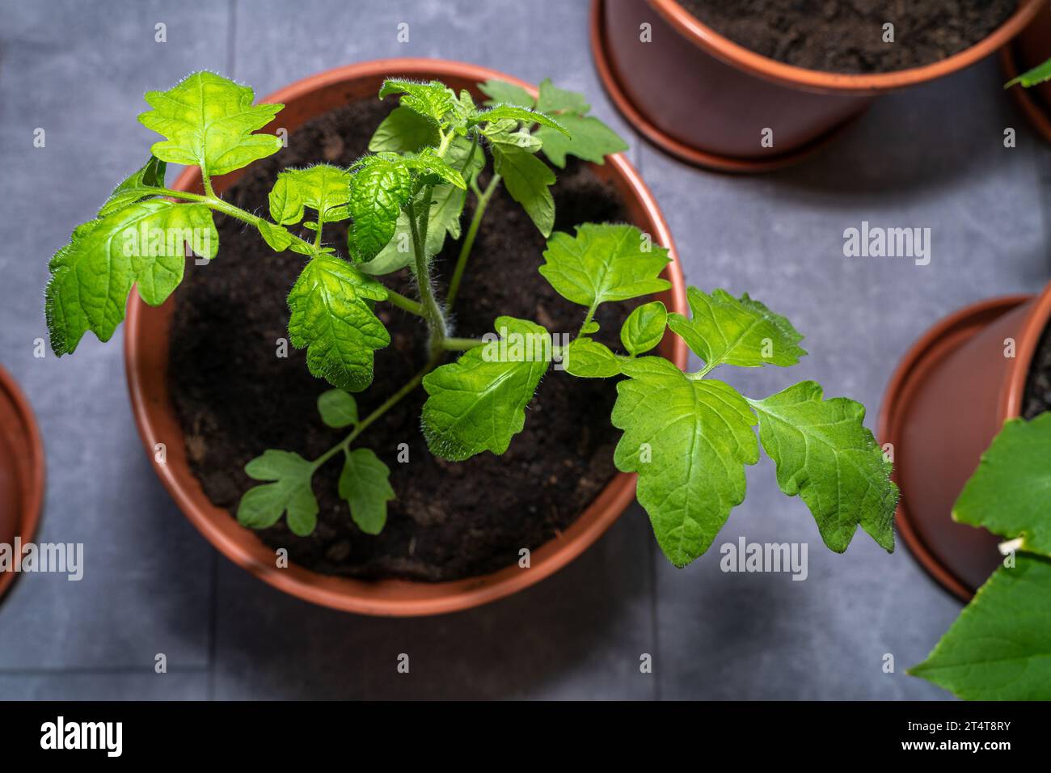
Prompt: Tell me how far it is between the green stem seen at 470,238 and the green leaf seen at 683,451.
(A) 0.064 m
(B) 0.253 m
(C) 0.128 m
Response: (C)

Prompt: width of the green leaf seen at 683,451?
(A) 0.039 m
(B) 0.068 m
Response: (A)

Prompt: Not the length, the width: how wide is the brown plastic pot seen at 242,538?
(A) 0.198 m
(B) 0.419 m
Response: (A)

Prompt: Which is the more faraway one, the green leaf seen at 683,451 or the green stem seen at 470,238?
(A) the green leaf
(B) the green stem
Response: (B)

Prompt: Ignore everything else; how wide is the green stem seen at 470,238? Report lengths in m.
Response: 0.003 m

